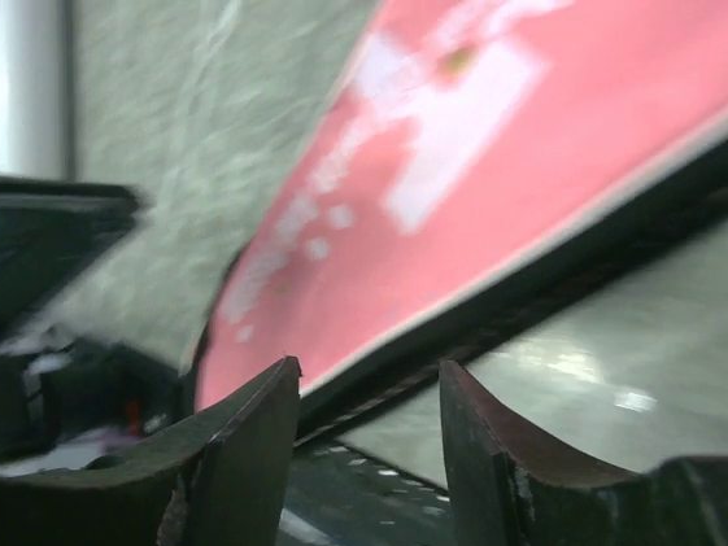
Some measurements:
L/R of the pink cover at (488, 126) w.r.t. gripper ... Right
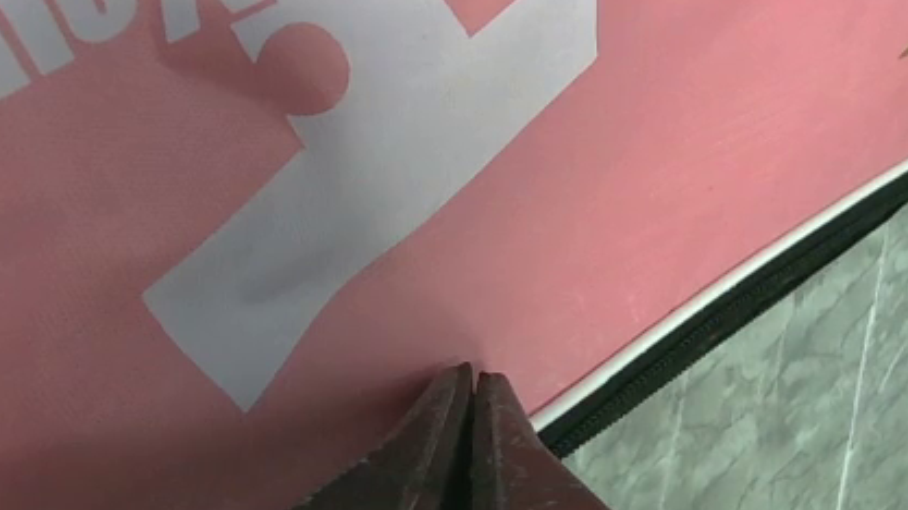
L/R of the pink cover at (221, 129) w.r.t. gripper ... Left
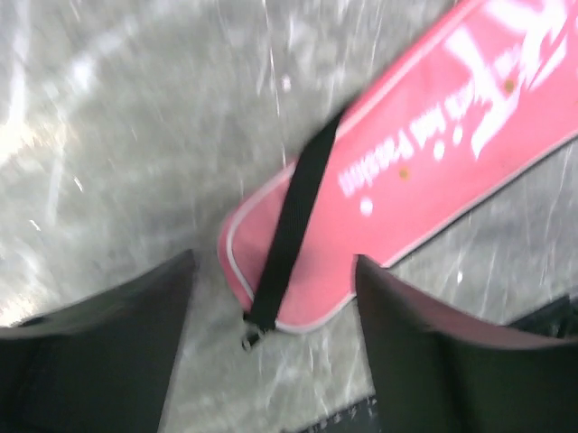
L/R of the pink cover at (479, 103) w.r.t. gripper ... Right
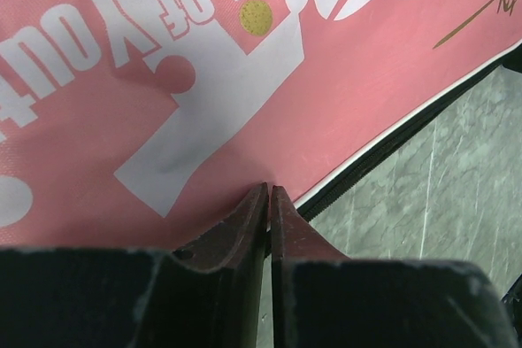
L/R of the pink cover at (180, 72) w.r.t. gripper ... Left
